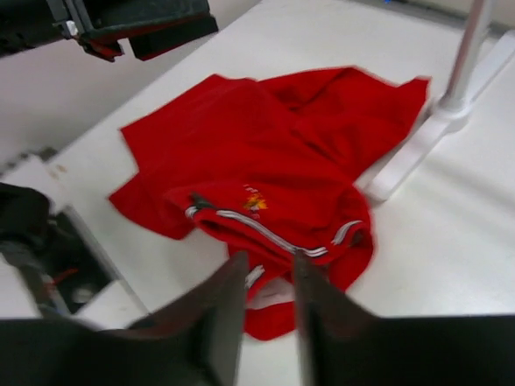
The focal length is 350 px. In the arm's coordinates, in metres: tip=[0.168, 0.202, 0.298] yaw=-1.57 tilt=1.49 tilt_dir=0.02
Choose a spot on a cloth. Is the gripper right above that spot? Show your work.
Cloth: pixel (248, 161)
Spot straight below the gripper: (335, 373)
Error right in the image ≈ -0.085 m
Error up in the image ≈ 0.254 m
Image right, in the arm's axes = (cos(yaw), sin(yaw)) = (cos(-1.57), sin(-1.57)) = (0.001, -1.000)
Image up, in the arm's axes = (-sin(yaw), cos(yaw)) = (1.000, 0.001)
Move = error right · image right + error up · image up = -0.085 · (0.001, -1.000) + 0.254 · (1.000, 0.001) = (0.254, 0.085) m
New position = tip + move = (0.168, 0.202) + (0.254, 0.085) = (0.422, 0.287) m
Distance to move = √(0.254² + 0.085²) = 0.268 m
Lined up (within 0.02 m)? 0.268 ≥ 0.02, so no
